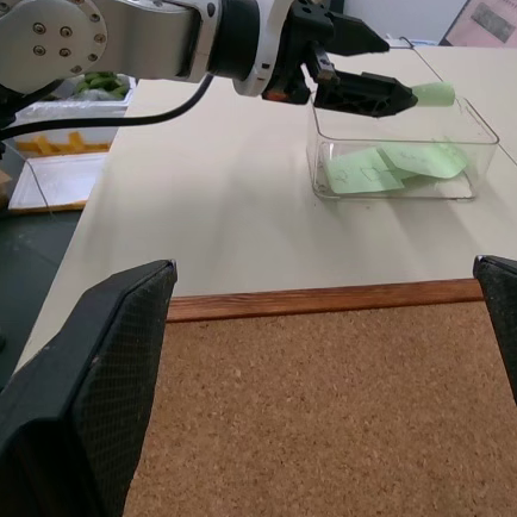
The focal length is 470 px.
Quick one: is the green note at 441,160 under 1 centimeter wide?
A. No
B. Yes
A. No

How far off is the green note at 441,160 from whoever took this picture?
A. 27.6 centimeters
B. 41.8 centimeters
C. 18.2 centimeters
B. 41.8 centimeters

